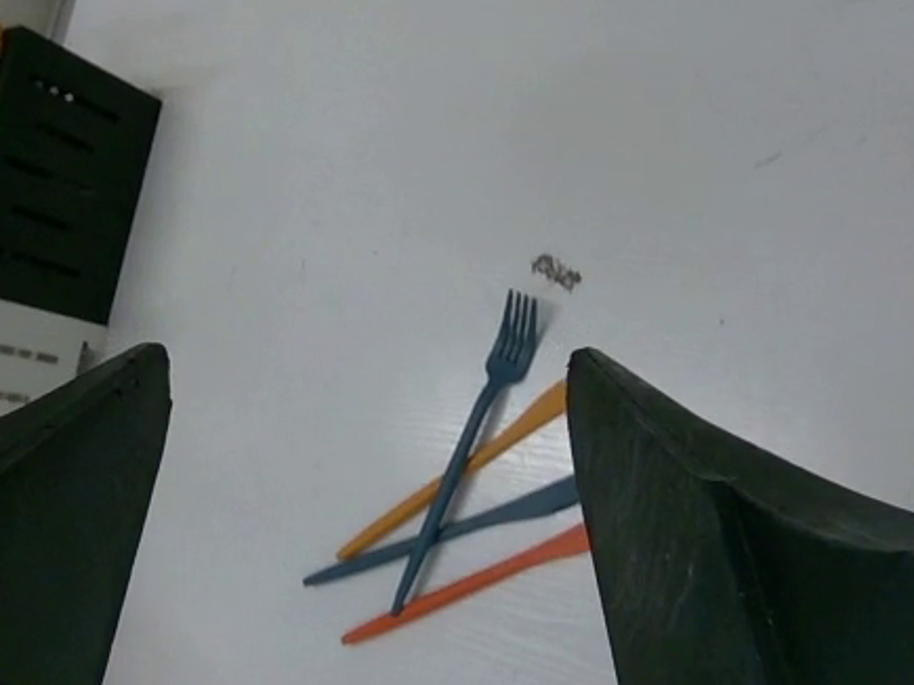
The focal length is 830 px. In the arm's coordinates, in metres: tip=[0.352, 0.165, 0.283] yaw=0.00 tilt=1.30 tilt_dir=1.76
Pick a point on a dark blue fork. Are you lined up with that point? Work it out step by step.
Dark blue fork: pixel (515, 343)
Going straight down, the gripper lands at: (743, 490)
Error right in the picture ≈ -0.101 m
Error up in the picture ≈ 0.080 m
Picture right, in the arm's axes = (cos(yaw), sin(yaw)) = (cos(0.00), sin(0.00)) = (1.000, 0.000)
Picture up, in the arm's axes = (-sin(yaw), cos(yaw)) = (0.000, 1.000)
Move = error right × picture right + error up × picture up = -0.101 × (1.000, 0.000) + 0.080 × (0.000, 1.000) = (-0.101, 0.080) m
Target = tip + move = (0.352, 0.165) + (-0.101, 0.080) = (0.251, 0.245) m
Length of the move = √((-0.101)² + 0.080²) = 0.129 m
Lined up (within 0.02 m)? 0.129 ≥ 0.02, so no
